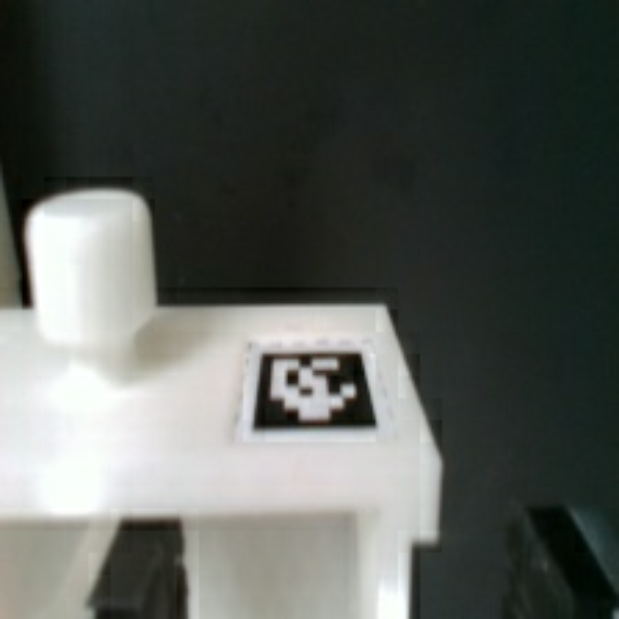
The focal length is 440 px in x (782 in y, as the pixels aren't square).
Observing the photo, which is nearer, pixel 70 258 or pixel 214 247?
pixel 70 258

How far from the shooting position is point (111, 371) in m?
0.068

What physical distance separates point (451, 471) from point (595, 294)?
6.1cm

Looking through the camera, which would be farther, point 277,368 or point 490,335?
point 490,335

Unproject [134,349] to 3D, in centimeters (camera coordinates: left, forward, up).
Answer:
(3.1, 7.6, -0.4)

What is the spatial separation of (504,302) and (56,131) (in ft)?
0.500

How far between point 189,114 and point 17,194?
0.058 meters

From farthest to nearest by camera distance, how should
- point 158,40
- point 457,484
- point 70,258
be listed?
point 457,484
point 158,40
point 70,258

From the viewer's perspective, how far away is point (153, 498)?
5.7 cm

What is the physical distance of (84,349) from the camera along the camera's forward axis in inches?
2.53

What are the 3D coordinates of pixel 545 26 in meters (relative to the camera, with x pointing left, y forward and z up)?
(-0.073, 0.137, 0.049)

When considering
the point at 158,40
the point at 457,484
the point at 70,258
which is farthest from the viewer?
the point at 457,484

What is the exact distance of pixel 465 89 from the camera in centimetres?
14.0

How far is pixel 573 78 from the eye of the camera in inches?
5.53

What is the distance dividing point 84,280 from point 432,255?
115mm

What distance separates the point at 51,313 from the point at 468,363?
13.4 cm

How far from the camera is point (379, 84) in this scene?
13.9 centimetres

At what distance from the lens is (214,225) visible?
0.146 m

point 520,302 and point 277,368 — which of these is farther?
point 520,302

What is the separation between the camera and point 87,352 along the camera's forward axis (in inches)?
2.54

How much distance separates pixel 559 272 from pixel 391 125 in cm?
6.7

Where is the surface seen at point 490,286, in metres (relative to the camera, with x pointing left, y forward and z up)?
(-0.062, 0.153, 0.004)

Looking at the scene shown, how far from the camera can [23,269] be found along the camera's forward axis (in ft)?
0.474
